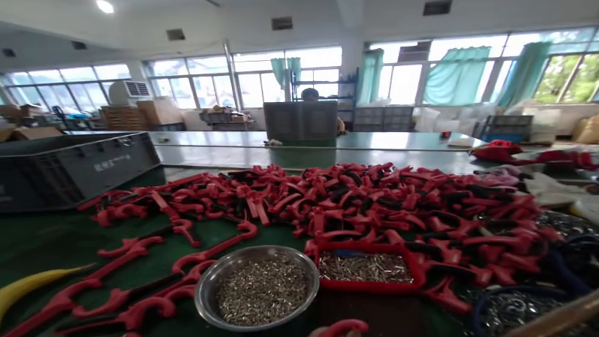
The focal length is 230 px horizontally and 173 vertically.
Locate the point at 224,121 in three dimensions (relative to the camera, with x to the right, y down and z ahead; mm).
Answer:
(-2078, -1717, 6865)

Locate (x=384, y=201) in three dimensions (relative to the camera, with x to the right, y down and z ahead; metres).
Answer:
(0.202, 0.104, 0.535)

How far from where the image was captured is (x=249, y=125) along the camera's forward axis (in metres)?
6.076

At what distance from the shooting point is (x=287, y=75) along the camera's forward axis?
5834 millimetres

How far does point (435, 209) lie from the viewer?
0.596 m

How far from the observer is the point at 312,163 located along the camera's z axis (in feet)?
5.201

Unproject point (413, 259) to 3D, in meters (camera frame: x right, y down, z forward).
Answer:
(0.207, 0.219, 0.392)

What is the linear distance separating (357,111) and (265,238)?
216.00 inches

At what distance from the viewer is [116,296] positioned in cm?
35.8

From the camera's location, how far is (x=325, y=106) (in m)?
1.932

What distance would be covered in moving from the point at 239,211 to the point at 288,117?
5.188ft

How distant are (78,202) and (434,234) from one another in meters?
1.023

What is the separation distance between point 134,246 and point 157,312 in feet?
0.755

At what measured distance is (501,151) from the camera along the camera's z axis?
1.228 m

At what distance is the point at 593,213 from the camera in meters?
0.525

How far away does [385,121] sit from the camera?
499.9 cm
